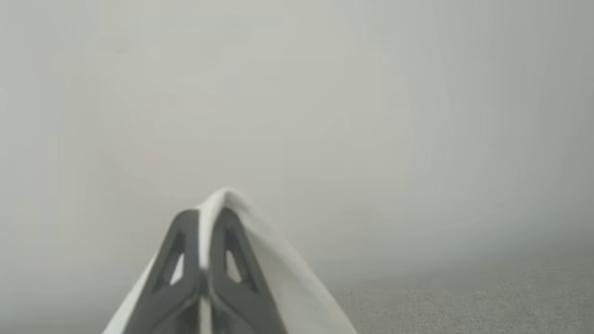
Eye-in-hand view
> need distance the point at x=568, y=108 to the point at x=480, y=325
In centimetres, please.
28.0
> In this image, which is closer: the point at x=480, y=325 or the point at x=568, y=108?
point at x=480, y=325
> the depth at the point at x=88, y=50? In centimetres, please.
49.0
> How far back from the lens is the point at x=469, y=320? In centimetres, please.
36.1
